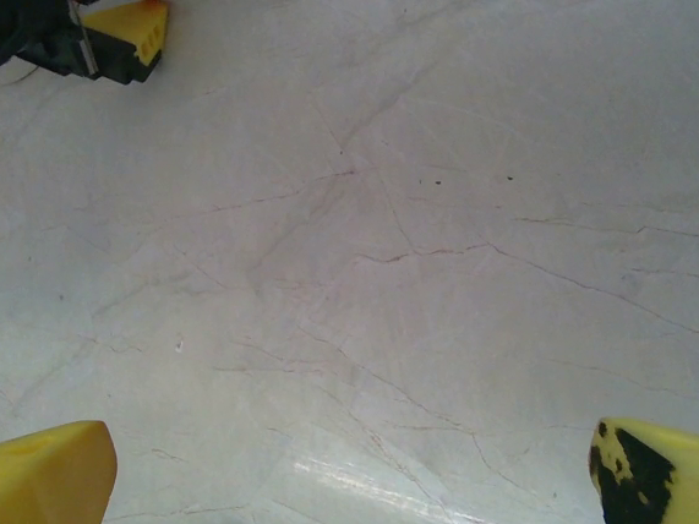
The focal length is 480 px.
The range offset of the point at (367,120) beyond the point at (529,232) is 43 mm.
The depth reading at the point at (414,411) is 232 mm.
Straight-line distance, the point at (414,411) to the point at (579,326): 85 mm.
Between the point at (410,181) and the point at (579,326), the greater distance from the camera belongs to the point at (410,181).
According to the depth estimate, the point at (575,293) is 203 mm from the camera.
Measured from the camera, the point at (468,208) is 228 mm away.
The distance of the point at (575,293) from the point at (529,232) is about 33 mm.
